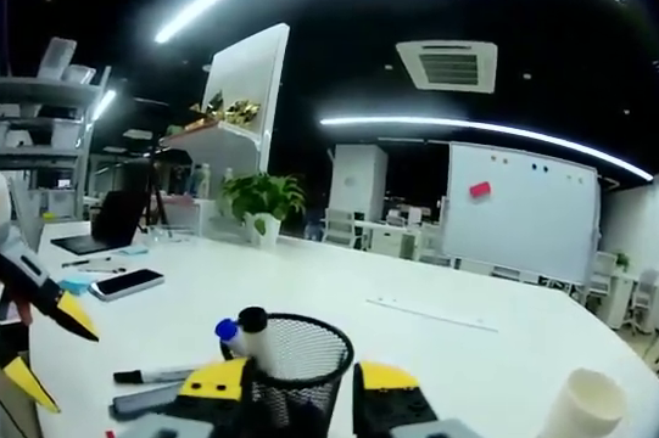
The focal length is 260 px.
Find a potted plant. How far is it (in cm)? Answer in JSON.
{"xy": [262, 200], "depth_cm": 95.6}
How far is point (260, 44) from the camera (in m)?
1.270
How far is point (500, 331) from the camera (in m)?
0.367
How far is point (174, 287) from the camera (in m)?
0.468
